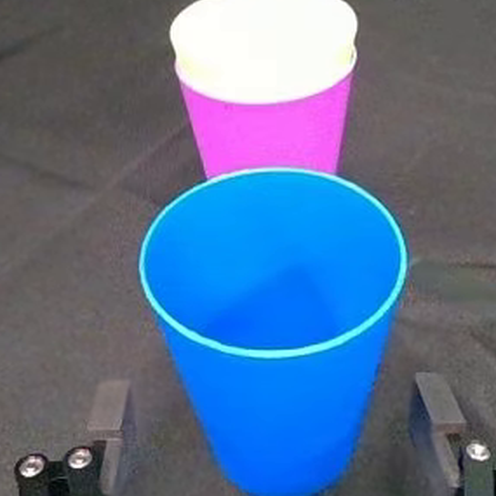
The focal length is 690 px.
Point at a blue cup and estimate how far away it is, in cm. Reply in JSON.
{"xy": [274, 268], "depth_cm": 20.7}
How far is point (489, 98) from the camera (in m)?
0.355
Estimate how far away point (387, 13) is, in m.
0.440
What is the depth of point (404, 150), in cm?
32.6
